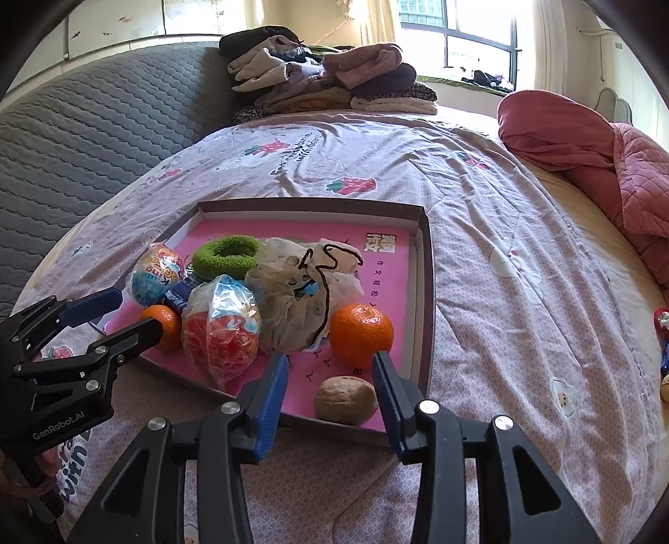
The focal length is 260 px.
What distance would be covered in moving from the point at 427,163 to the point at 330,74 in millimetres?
954

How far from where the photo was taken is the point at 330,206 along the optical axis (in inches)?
10.99

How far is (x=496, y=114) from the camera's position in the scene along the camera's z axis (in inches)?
69.14

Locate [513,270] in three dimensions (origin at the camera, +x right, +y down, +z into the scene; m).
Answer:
(0.173, -0.022, 0.200)

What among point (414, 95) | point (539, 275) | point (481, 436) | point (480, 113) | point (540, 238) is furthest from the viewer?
point (480, 113)

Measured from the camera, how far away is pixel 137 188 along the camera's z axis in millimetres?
506

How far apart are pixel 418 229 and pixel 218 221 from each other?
25.6cm

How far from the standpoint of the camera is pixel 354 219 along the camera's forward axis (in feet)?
0.910

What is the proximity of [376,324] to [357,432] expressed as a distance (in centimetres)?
6.3

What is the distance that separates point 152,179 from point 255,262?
0.605 m

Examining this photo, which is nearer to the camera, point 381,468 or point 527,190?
point 381,468

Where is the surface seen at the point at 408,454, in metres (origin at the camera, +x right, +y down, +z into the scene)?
(0.023, 0.048, 0.063)

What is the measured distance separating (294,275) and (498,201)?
0.325m

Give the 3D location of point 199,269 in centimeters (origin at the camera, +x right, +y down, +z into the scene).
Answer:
(-11.1, -2.0, 19.4)

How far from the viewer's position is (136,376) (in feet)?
0.538

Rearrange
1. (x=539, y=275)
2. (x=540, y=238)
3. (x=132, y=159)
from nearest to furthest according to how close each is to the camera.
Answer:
(x=539, y=275) < (x=540, y=238) < (x=132, y=159)

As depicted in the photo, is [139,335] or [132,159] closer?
[139,335]

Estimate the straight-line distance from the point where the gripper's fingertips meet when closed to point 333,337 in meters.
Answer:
0.027

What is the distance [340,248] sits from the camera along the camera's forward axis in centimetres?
18.3

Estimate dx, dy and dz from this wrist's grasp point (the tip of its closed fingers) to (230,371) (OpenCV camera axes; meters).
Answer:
(-0.059, 0.009, 0.005)

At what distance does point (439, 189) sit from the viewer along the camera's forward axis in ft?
1.110

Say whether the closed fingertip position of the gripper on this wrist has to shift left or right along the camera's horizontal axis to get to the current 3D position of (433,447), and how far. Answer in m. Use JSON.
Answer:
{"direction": "right", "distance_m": 0.027}

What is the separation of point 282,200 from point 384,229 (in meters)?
0.126

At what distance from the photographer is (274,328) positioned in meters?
0.161

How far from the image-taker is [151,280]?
18.6 cm

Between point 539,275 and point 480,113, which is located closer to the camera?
point 539,275

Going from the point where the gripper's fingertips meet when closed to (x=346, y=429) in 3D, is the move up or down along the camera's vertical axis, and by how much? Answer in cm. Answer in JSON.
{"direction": "down", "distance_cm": 2.8}
